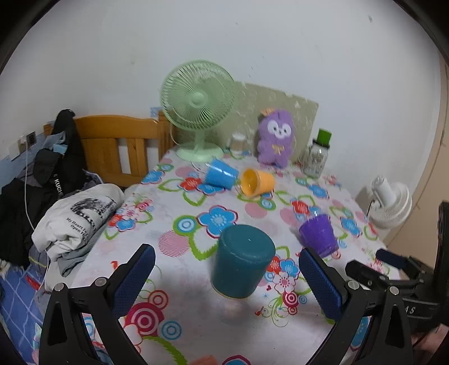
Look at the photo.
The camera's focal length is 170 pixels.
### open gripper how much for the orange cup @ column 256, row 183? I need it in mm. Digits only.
90

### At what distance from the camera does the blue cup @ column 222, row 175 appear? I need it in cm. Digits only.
42.1

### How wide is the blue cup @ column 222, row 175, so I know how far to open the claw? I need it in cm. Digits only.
7.2

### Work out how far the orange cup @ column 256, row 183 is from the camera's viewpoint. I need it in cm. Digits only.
42.1

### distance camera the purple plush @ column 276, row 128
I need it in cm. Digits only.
57.4

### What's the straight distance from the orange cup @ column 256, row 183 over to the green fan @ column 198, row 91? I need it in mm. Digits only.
287

